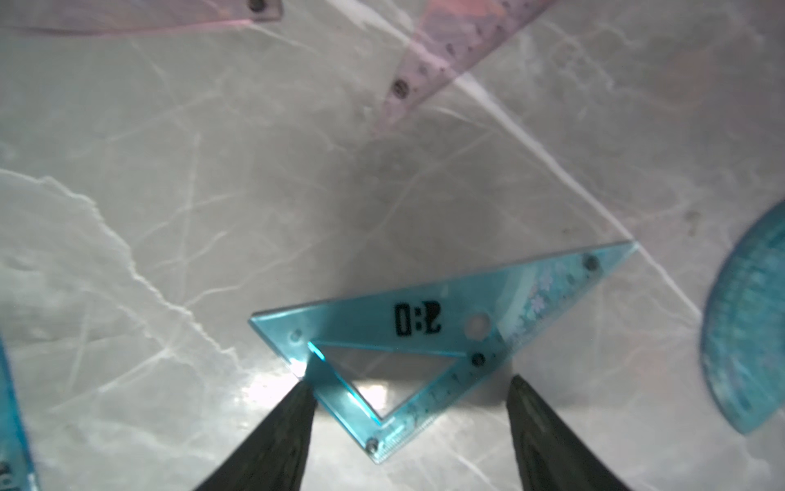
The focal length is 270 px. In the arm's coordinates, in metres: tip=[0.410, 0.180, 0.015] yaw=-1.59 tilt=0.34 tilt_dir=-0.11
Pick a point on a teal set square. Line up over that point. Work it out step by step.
Teal set square: pixel (425, 327)
Where the gripper would land: (406, 392)
Error right in the picture ≈ 0.007 m
Error up in the picture ≈ 0.022 m
Picture right, in the arm's axes = (cos(yaw), sin(yaw)) = (cos(-1.59), sin(-1.59)) = (-0.019, -1.000)
Picture up, in the arm's axes = (-sin(yaw), cos(yaw)) = (1.000, -0.019)
Move = error right × picture right + error up × picture up = 0.007 × (-0.019, -1.000) + 0.022 × (1.000, -0.019) = (0.022, -0.007) m
New position = tip + move = (0.410, 0.180) + (0.022, -0.007) = (0.432, 0.173) m
Distance to move = √(0.022² + (-0.007)²) = 0.023 m
Lined up already (within 0.02 m)? 0.023 ≥ 0.02, so no
